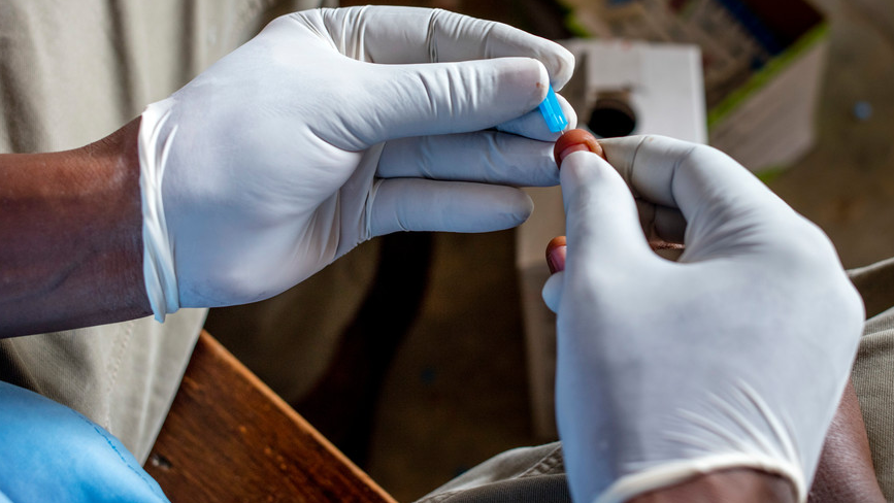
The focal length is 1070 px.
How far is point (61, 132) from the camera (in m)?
0.424
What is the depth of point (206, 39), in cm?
49.2
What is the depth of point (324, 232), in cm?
43.3
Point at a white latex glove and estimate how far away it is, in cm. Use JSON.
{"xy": [339, 147], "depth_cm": 41.1}
